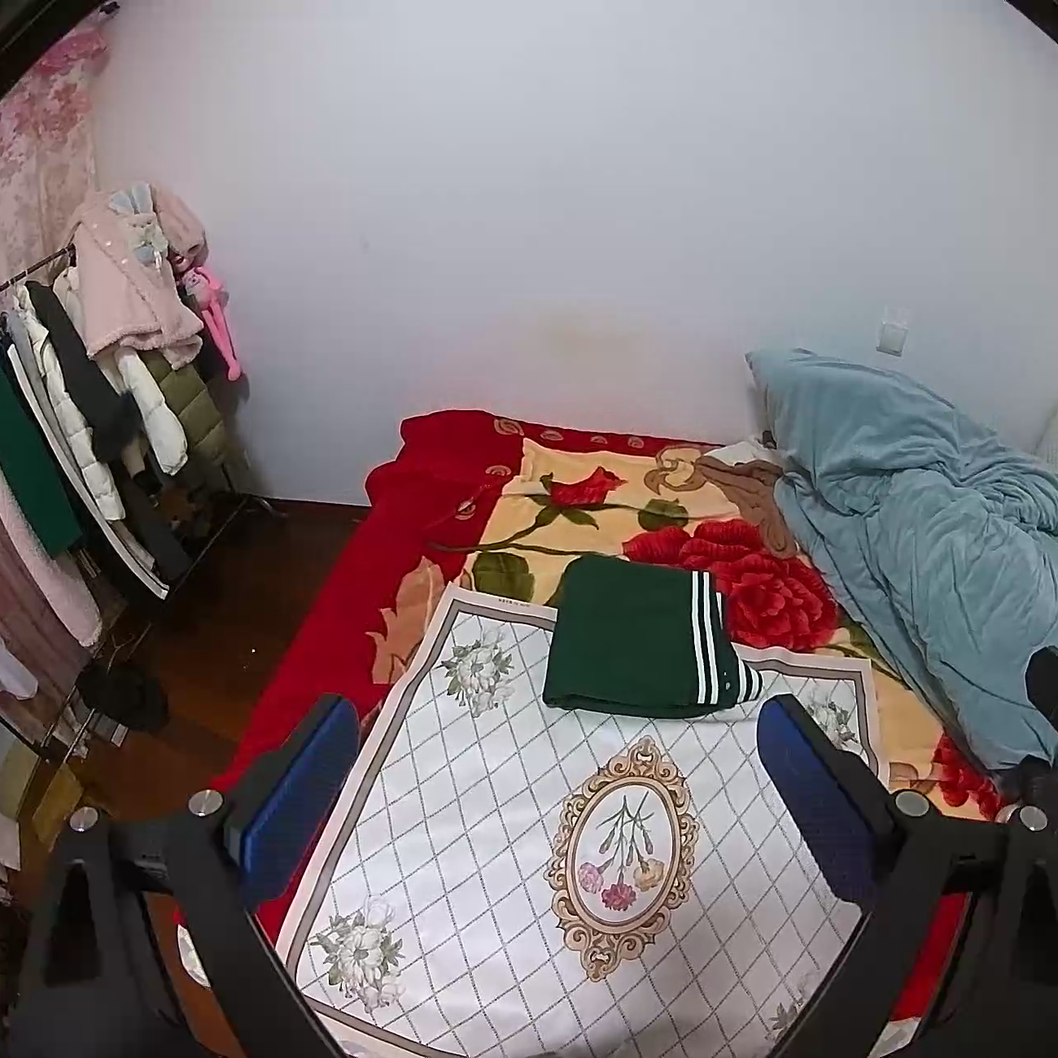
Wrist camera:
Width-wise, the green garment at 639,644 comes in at 0.284 meters.
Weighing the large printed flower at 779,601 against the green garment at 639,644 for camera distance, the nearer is the green garment.
